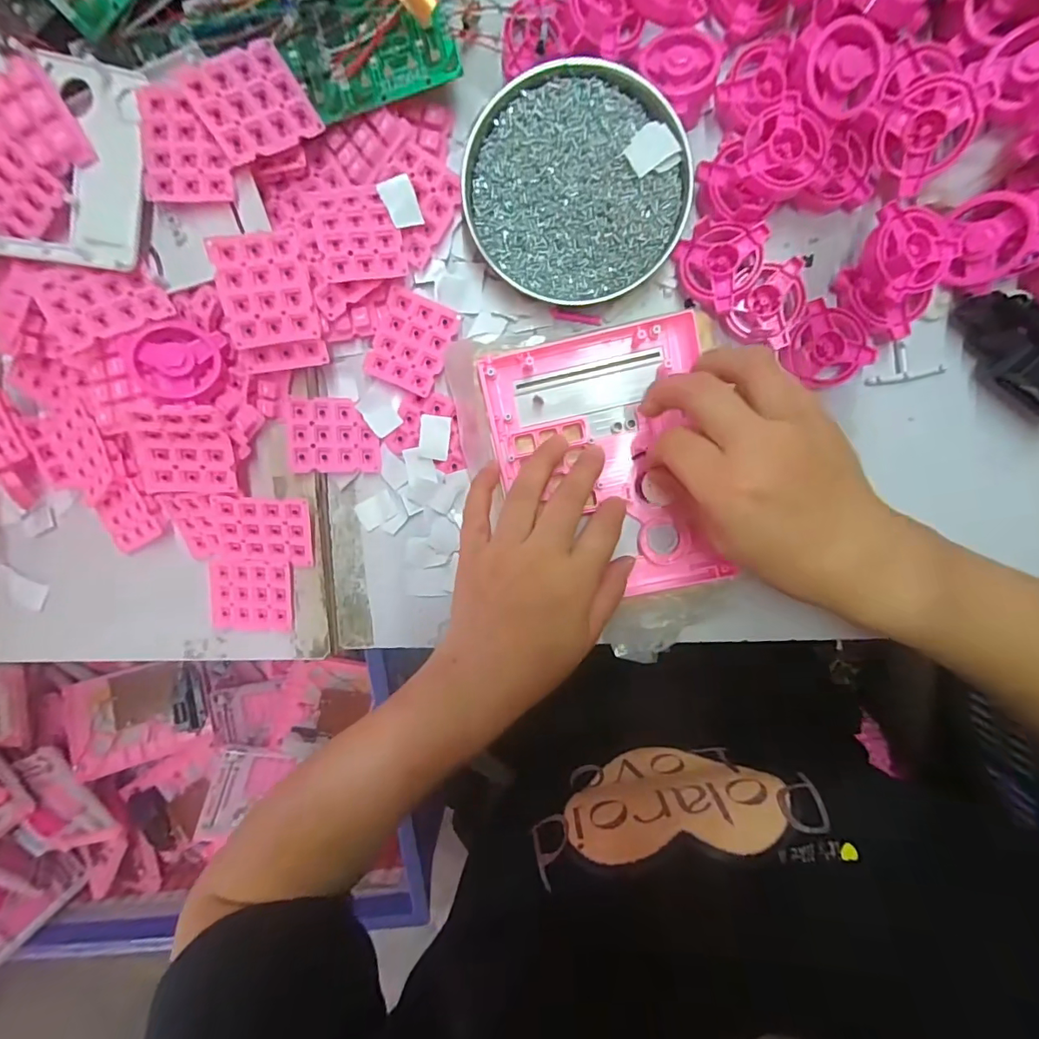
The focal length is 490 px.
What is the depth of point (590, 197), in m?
0.293
